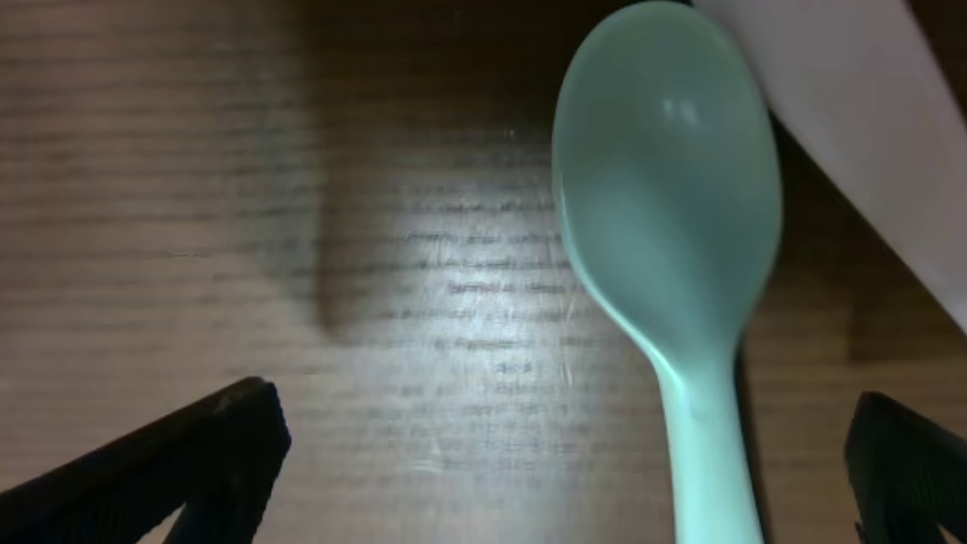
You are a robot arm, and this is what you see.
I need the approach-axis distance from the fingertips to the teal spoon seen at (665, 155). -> Around 9 mm.
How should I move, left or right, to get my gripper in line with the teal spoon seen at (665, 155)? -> Right.
